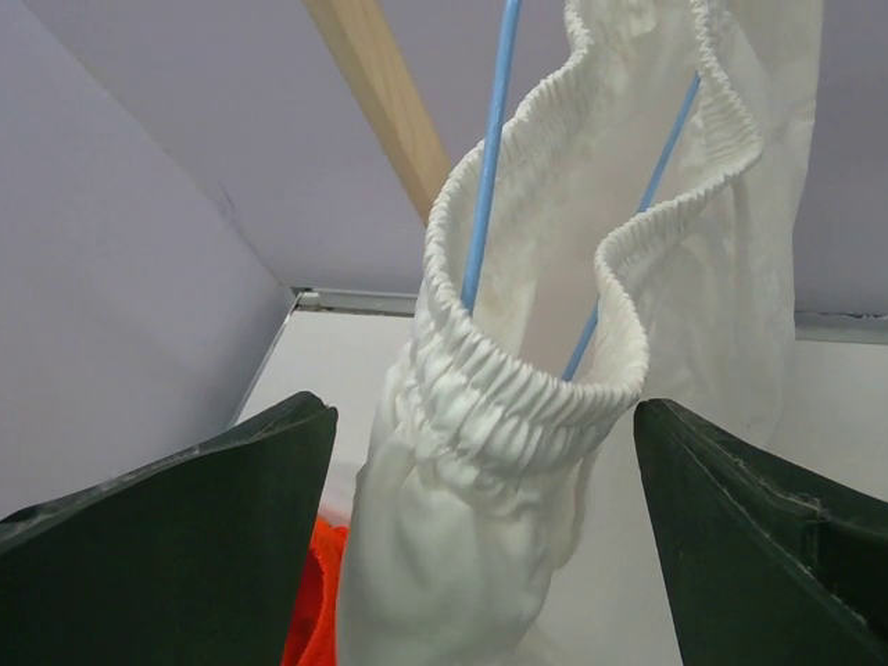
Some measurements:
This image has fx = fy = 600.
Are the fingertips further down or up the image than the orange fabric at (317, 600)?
up

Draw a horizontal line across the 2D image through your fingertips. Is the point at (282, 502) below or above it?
below

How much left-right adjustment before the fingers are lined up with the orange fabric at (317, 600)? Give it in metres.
0.118 left

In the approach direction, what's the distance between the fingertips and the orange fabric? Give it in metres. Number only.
0.040

